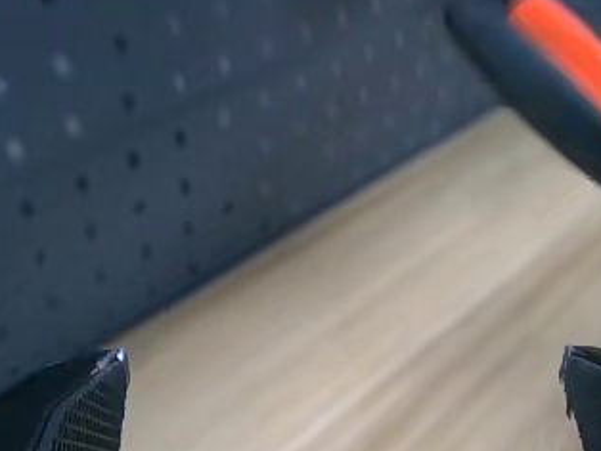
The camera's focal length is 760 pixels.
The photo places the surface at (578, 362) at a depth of 10.4 centimeters.
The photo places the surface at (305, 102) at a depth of 36.8 centimeters.
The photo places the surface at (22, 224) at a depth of 27.9 centimeters.
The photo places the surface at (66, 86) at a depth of 26.5 centimeters.
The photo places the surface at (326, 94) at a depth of 37.7 centimeters.
